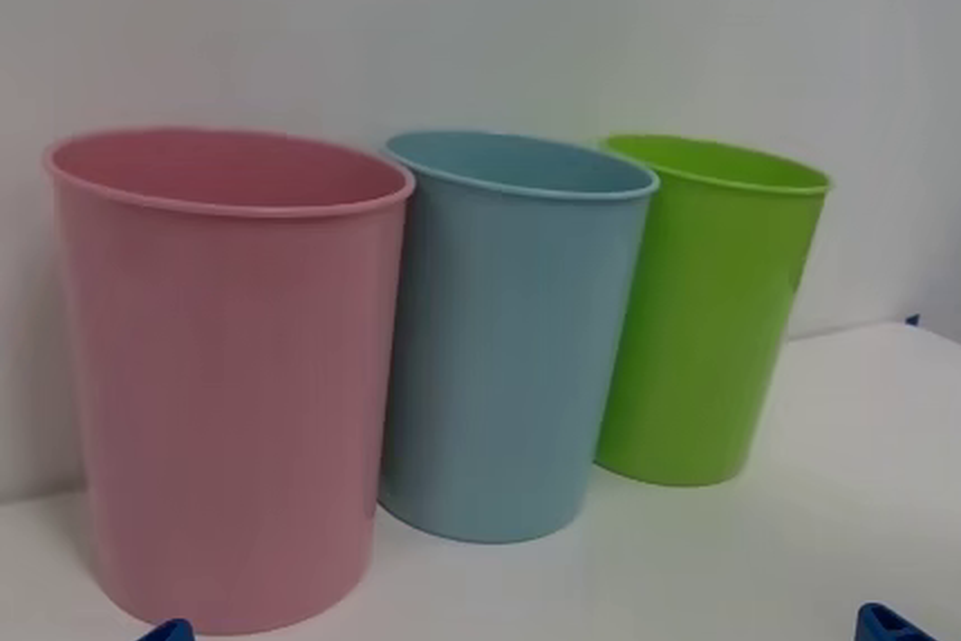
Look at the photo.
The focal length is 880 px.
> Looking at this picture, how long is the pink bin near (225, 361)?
271 mm
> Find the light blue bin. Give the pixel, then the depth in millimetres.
(502, 330), 490 mm
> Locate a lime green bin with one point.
(702, 305)
